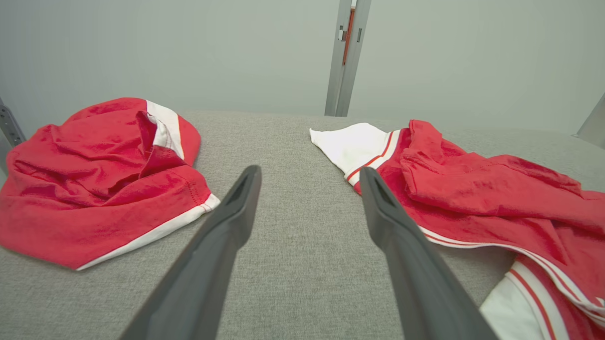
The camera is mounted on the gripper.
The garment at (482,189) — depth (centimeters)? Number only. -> 25
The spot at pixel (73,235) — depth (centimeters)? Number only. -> 19
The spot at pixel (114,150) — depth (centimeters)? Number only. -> 26
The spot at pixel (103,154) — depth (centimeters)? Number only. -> 26
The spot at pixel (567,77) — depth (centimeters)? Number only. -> 76
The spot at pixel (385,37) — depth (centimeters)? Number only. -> 66
